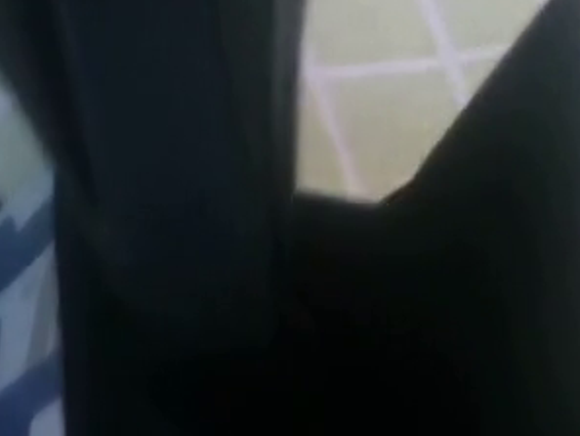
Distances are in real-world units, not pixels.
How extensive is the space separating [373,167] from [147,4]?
0.520 feet

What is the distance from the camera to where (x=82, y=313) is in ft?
0.56

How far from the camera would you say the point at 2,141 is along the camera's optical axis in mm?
228

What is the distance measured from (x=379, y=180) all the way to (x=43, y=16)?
0.16m

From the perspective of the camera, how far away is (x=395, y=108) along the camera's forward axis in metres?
0.30

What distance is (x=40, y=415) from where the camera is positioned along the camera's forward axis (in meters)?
0.18

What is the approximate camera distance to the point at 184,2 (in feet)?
0.44

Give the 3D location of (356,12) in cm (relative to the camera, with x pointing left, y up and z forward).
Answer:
(-1.7, 5.1, 30.5)

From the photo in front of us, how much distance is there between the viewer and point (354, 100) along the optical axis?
293 millimetres

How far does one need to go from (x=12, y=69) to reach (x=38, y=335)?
0.171 feet

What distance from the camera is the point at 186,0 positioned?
0.439 ft

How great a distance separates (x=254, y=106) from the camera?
14.5 cm

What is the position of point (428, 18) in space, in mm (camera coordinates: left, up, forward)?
(-37, 52, 319)
